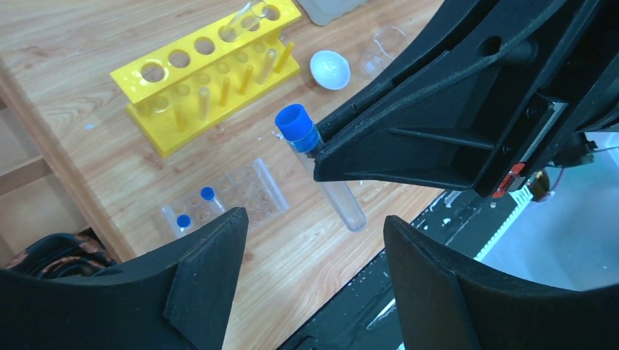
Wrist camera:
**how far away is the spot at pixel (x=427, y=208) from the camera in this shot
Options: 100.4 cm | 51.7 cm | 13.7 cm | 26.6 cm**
51.7 cm

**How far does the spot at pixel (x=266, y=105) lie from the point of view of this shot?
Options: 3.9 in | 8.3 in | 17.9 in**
17.9 in

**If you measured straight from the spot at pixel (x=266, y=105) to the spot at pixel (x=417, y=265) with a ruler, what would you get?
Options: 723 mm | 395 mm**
395 mm

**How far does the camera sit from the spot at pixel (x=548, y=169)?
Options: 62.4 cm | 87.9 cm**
62.4 cm

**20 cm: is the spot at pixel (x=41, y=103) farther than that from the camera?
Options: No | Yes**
Yes

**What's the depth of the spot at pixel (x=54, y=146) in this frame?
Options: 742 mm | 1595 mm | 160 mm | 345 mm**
345 mm

